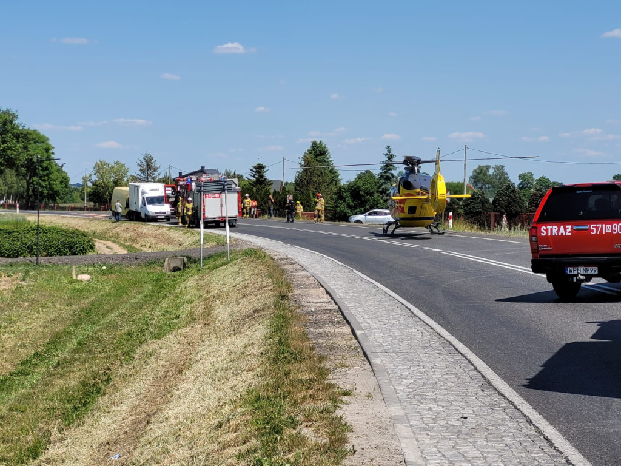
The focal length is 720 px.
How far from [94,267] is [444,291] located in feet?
54.5

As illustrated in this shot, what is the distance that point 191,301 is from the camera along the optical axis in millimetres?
19094

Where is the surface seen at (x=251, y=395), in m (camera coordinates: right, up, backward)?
(-0.62, -1.71, -7.60)

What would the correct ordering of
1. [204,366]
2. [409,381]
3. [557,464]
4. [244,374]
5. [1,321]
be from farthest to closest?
[1,321], [204,366], [244,374], [409,381], [557,464]

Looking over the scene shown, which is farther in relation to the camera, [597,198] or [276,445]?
[597,198]

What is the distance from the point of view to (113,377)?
13.2m

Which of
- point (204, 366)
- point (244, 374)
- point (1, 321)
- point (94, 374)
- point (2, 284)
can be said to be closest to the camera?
point (244, 374)

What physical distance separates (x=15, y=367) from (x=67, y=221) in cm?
5334

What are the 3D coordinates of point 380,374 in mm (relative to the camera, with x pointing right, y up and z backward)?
(760, -1536, -7844)

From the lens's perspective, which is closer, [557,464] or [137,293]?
[557,464]

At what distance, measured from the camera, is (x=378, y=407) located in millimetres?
6672

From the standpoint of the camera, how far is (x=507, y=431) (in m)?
5.91

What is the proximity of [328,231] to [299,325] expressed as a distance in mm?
26214

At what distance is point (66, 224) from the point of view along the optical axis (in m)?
64.0

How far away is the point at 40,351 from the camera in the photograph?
1736 cm

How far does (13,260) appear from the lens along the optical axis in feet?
104

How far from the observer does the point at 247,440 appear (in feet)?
20.6

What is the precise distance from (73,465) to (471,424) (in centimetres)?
499

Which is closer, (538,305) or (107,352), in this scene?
(538,305)

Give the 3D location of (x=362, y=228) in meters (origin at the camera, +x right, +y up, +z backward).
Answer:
(2.83, 0.25, -39.44)

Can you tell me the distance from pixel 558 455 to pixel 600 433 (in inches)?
27.2

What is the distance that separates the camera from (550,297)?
44.7 ft

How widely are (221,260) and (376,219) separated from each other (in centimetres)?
3262
